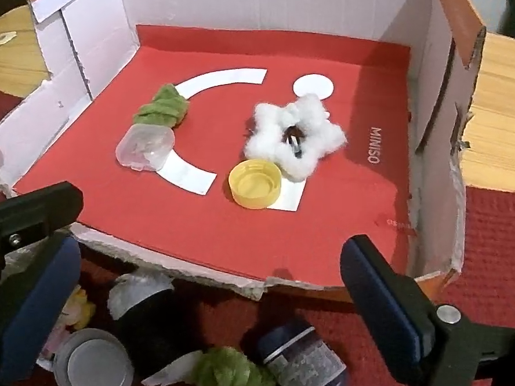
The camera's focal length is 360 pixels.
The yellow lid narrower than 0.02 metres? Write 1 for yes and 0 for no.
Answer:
0
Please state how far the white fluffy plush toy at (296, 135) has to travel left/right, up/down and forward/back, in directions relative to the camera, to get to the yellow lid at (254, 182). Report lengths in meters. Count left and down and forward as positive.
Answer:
0.03, 0.03, -0.02
